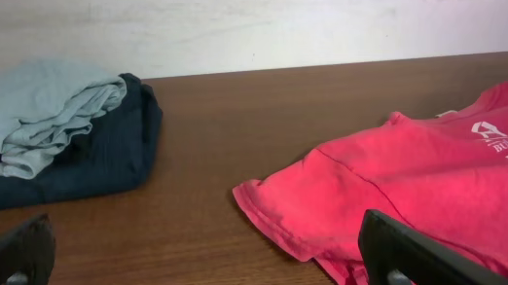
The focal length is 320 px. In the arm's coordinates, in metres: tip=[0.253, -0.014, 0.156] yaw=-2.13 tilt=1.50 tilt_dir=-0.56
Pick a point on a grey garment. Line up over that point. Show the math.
Grey garment: pixel (23, 111)
Where the gripper would land: below the image
Gap right in the image ≈ -0.202 m
Gap up in the image ≈ 0.228 m
Image right, in the arm's axes = (cos(yaw), sin(yaw)) = (cos(-2.13), sin(-2.13)) = (-0.531, -0.848)
Image up, in the arm's axes = (-sin(yaw), cos(yaw)) = (0.848, -0.531)
Move = gap right × image right + gap up × image up = -0.202 × (-0.531, -0.848) + 0.228 × (0.848, -0.531) = (0.301, 0.050) m
Target = tip + move = (0.253, -0.014) + (0.301, 0.050) = (0.554, 0.036) m
Length of the move = √(0.301² + 0.050²) = 0.305 m
Lined up before moving (within 0.02 m)? 0.305 ≥ 0.02, so no
